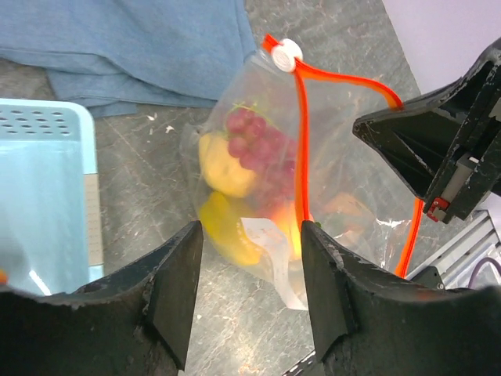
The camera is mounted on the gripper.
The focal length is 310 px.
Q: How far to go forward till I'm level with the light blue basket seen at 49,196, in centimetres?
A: About 11.7 centimetres
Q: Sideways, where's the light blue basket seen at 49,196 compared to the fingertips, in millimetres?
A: Left 213 millimetres
